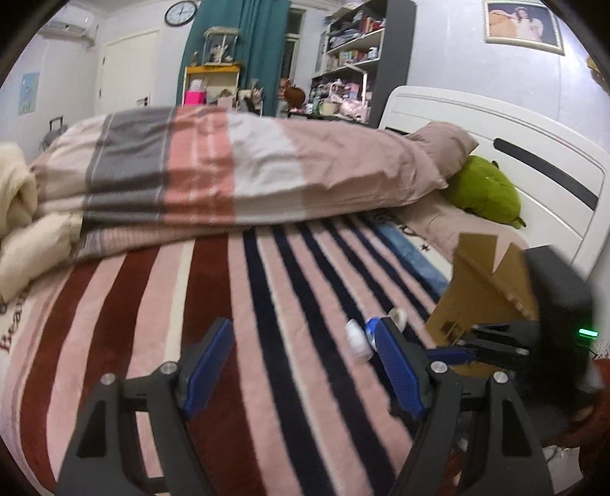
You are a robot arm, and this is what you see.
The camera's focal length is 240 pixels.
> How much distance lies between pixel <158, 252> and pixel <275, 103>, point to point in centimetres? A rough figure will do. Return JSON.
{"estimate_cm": 261}
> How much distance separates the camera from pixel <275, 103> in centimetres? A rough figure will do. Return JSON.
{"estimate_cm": 230}
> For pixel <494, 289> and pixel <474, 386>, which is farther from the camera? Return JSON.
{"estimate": "pixel <494, 289>"}
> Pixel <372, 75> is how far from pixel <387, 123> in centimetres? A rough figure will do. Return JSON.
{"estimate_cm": 47}
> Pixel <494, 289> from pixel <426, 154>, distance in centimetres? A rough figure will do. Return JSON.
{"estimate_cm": 54}
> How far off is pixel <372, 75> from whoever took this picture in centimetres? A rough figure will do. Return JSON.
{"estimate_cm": 130}
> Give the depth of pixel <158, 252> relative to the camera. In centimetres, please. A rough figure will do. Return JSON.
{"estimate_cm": 41}
